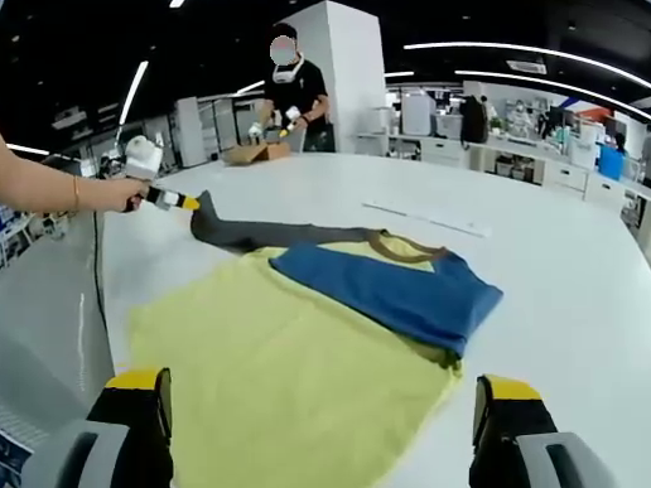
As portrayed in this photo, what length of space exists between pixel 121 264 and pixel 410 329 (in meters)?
0.561

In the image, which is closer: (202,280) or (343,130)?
(202,280)

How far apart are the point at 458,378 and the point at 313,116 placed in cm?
163.2

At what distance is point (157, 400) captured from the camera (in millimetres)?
69

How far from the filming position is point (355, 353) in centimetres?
24.2

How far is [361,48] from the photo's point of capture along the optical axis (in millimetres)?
2519

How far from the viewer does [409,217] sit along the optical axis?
536mm

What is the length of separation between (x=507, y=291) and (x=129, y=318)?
527 millimetres

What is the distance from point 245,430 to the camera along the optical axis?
0.170 m

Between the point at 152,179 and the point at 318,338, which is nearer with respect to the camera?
the point at 318,338

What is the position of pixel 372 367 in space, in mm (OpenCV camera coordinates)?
(44, 113, 224)

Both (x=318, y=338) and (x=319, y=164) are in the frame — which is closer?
(x=318, y=338)

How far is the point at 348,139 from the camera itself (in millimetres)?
2819

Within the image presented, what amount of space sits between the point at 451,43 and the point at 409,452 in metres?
5.418

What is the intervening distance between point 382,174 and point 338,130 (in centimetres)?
205.6

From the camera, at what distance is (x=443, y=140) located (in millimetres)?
2063

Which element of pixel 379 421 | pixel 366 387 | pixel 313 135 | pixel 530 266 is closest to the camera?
pixel 379 421

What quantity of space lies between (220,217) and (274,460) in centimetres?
58.6

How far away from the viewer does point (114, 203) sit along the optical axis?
0.340 m

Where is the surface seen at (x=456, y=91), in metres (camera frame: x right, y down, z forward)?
(3.168, -3.710, 5.145)

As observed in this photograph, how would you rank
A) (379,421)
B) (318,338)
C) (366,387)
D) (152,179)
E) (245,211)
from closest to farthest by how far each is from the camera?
(379,421), (366,387), (318,338), (152,179), (245,211)

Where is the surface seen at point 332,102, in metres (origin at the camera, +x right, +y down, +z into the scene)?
(0.081, -1.532, 2.609)

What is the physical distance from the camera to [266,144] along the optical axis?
1381 millimetres
